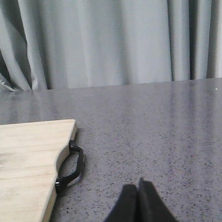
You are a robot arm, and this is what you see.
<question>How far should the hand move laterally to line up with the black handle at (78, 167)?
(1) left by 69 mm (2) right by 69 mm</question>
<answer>1</answer>
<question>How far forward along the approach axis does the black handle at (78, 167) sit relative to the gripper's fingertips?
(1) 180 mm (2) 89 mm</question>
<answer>1</answer>
